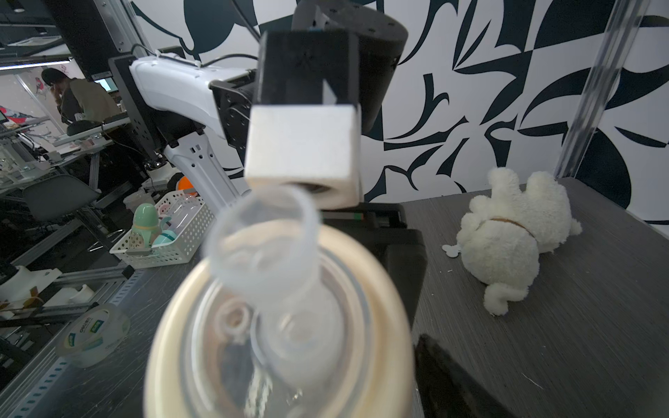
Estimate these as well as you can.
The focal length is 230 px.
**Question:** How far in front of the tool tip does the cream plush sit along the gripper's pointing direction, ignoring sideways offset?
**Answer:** 24.9 cm

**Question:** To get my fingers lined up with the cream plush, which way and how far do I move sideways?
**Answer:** right: 28.5 cm

